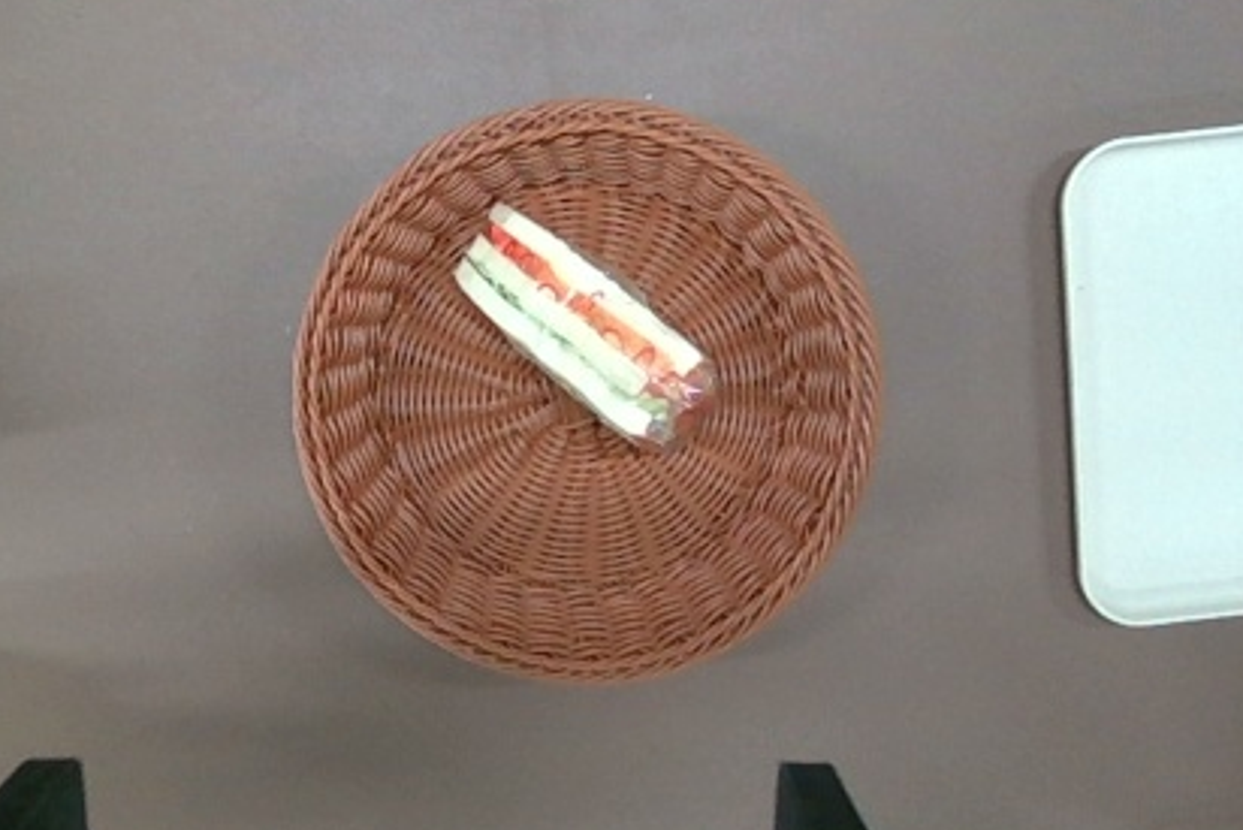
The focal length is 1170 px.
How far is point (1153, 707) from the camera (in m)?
0.657
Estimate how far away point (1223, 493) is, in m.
0.638
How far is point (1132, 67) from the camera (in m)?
0.609
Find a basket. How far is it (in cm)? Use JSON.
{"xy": [562, 553], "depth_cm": 63.6}
